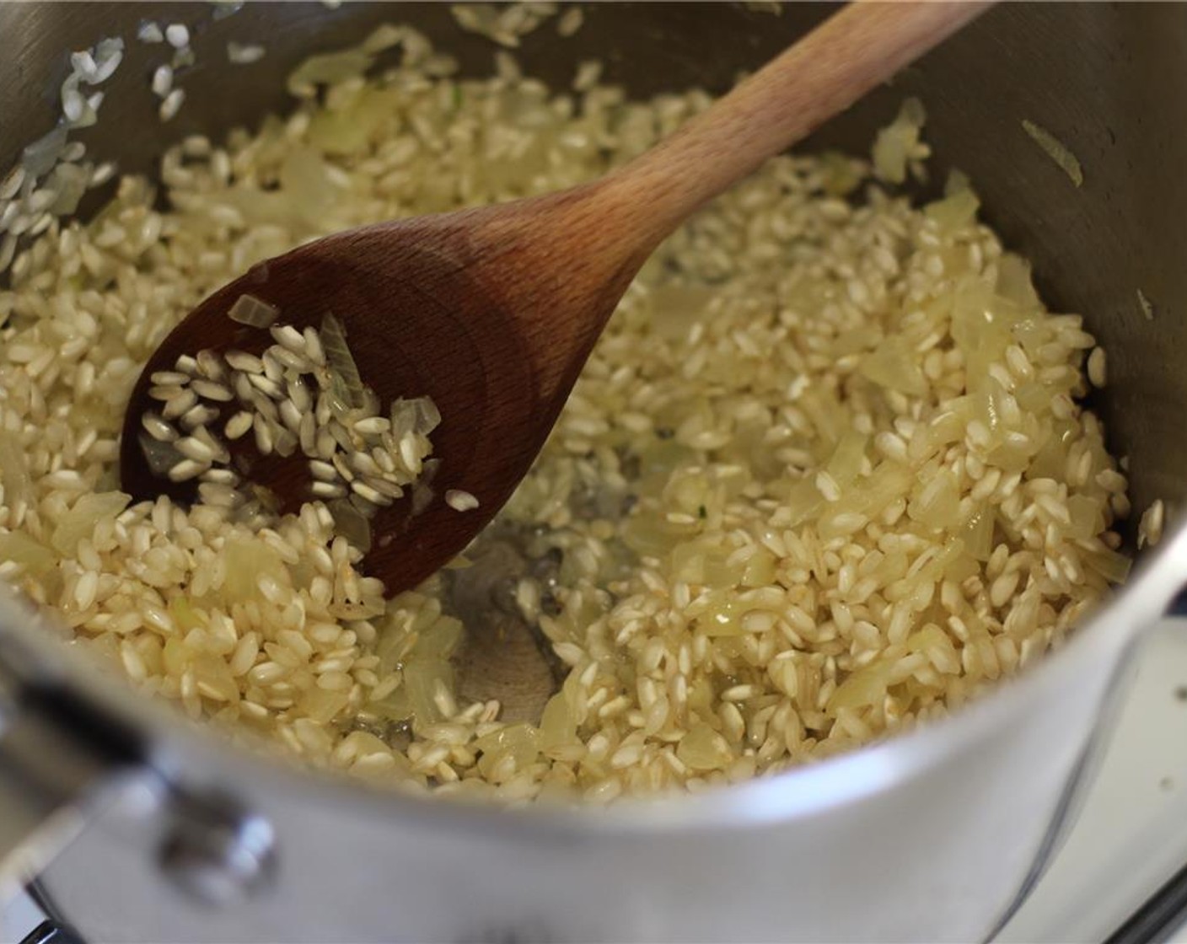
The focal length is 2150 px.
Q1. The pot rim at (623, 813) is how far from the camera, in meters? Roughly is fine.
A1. 0.30m.

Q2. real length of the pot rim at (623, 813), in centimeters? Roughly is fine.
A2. 16cm.

